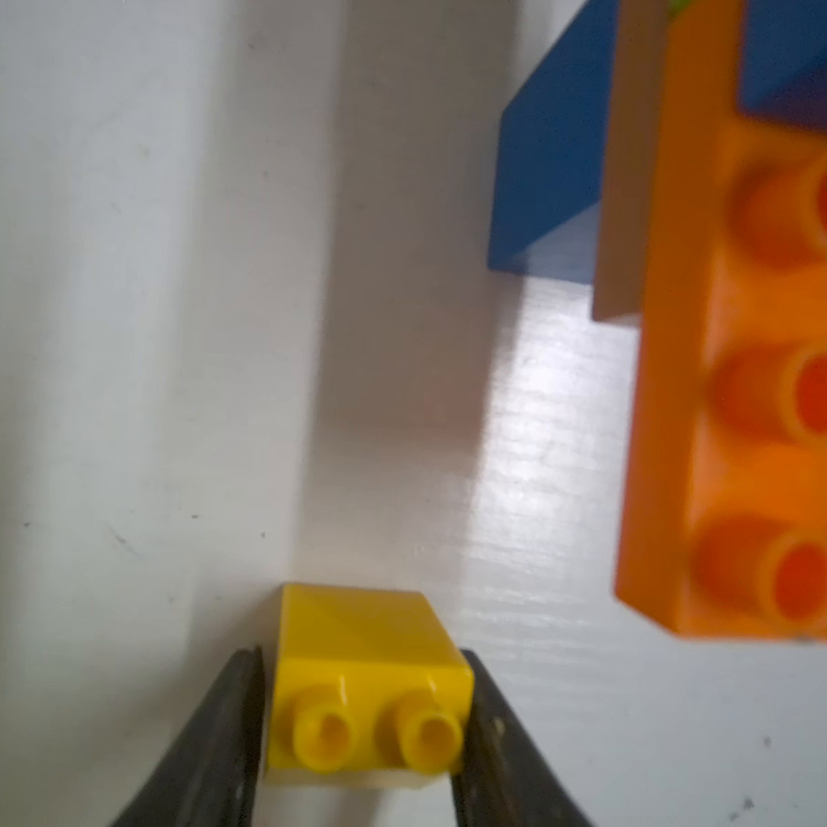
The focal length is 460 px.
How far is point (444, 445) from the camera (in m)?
0.102
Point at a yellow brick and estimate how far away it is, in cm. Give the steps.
Location: (374, 676)
Edges: (275, 682), (471, 696)
Size in the image = √((471 - 275)² + (696 - 682)²) = 196 px
Actual size ≈ 3.2 cm
Depth = focal length × actual size / size in the image = 460 × 3.2 / 196 = 7.5 cm
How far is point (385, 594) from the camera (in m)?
0.099
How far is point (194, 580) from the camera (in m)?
0.096
